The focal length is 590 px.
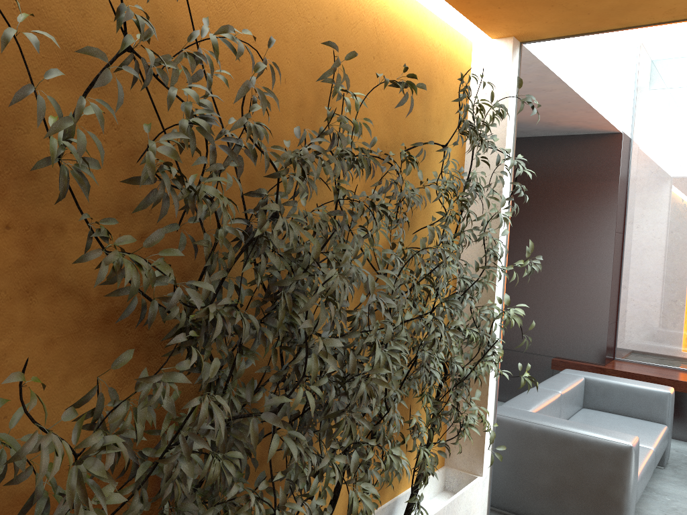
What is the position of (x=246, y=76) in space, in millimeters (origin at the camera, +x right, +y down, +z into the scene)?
(-341, -636, 2092)

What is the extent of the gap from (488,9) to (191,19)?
6.12 ft

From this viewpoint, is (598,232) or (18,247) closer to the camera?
(18,247)

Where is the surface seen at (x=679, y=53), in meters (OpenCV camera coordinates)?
(3.49, -2.12, 6.18)

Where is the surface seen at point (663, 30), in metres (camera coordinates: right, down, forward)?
(2.93, -2.08, 5.44)

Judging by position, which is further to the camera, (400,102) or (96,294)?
(400,102)

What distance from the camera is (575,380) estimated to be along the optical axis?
5116 mm

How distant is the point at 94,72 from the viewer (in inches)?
64.1

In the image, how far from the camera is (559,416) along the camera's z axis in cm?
467

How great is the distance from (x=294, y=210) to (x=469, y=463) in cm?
232

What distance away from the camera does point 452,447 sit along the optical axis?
12.0ft

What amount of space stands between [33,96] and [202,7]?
2.16ft

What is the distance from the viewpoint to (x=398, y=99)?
2935 millimetres

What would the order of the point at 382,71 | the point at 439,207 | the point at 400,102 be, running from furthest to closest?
the point at 439,207, the point at 382,71, the point at 400,102

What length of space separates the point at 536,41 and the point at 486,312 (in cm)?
162

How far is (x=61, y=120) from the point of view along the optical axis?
137cm

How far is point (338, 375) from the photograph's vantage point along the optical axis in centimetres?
179

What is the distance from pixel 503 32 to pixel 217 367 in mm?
2770

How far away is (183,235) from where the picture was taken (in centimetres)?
172

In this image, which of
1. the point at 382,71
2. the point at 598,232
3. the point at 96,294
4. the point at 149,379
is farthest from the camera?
the point at 598,232

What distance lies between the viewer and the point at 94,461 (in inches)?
45.6

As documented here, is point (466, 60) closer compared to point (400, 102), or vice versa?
point (400, 102)

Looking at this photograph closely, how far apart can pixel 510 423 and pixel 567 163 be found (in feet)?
11.4
